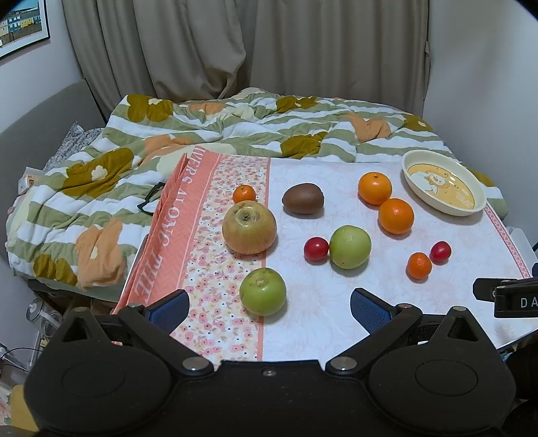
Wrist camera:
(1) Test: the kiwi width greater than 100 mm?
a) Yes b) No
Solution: b) No
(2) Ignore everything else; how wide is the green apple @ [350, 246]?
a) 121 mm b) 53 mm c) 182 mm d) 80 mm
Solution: b) 53 mm
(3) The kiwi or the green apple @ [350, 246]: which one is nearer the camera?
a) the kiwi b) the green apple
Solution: b) the green apple
